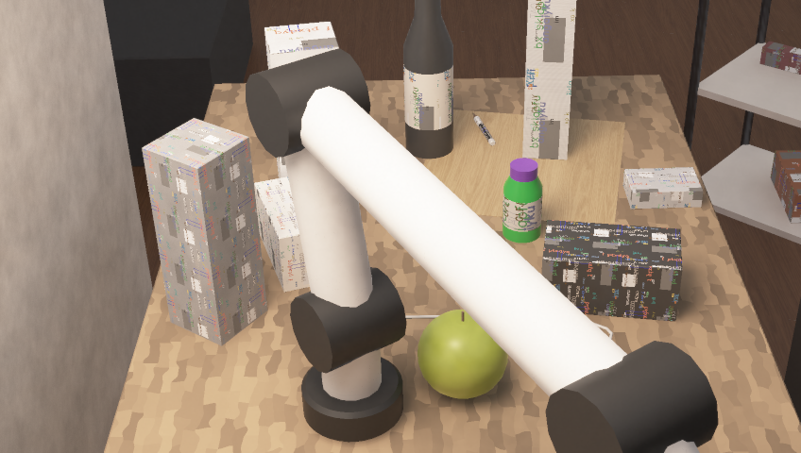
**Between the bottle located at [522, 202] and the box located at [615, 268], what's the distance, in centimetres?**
15.7 centimetres

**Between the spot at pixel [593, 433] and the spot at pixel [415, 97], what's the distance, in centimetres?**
79.7 centimetres

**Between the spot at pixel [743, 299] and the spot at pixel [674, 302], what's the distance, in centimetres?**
9.0 centimetres

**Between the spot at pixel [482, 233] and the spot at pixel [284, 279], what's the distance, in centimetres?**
47.1 centimetres

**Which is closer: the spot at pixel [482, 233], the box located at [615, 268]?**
the spot at pixel [482, 233]

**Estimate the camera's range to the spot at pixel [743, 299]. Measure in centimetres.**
121.8 centimetres

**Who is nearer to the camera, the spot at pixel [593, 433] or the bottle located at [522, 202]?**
the spot at pixel [593, 433]

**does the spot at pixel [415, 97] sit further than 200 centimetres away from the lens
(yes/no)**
no

